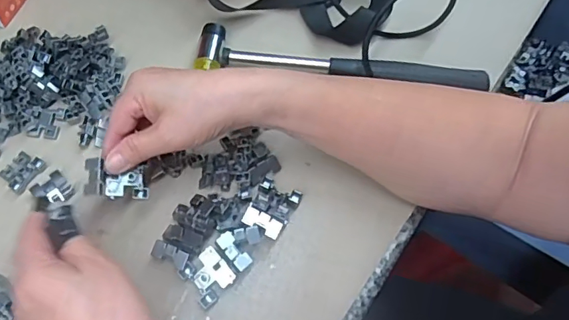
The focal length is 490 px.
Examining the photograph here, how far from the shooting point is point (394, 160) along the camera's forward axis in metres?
0.357

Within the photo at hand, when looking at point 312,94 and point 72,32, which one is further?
point 72,32

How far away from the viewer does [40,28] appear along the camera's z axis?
0.451m

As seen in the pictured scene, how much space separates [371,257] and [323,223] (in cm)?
4.1

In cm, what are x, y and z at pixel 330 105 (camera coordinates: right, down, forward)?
(3.0, -3.9, 34.3)

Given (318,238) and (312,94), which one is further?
(318,238)

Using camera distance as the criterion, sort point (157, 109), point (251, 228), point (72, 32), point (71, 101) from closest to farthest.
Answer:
point (157, 109) < point (251, 228) < point (71, 101) < point (72, 32)

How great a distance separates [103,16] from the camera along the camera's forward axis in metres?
0.458

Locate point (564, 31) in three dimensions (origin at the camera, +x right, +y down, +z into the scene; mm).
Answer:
(418, -201, 811)

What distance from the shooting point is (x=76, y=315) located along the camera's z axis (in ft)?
0.844

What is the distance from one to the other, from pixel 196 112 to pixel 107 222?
0.127 meters

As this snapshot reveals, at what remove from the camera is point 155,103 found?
1.050ft

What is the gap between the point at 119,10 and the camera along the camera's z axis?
463mm

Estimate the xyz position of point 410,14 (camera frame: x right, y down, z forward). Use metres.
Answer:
(0.114, -0.137, 0.467)

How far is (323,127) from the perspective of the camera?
34.8 cm

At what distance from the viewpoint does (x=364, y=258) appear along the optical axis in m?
0.379

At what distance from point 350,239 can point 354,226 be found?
1.1 cm

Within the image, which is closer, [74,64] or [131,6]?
[74,64]

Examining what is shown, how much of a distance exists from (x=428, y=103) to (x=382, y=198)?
0.087m

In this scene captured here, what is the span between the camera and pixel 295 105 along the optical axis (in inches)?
13.34

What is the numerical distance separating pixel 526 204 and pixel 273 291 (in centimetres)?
17.5

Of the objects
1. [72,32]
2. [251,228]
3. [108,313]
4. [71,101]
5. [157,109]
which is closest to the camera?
[108,313]

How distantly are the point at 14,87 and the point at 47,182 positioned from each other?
9.8 centimetres
